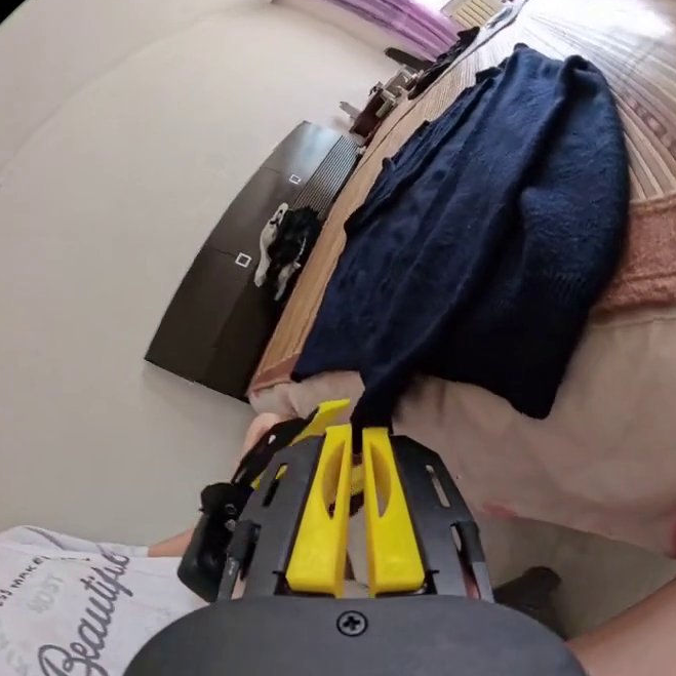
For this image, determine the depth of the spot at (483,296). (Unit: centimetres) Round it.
~18 centimeters
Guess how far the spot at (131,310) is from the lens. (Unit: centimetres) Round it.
~165 centimeters
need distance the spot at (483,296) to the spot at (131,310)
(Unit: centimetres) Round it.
~207 centimeters
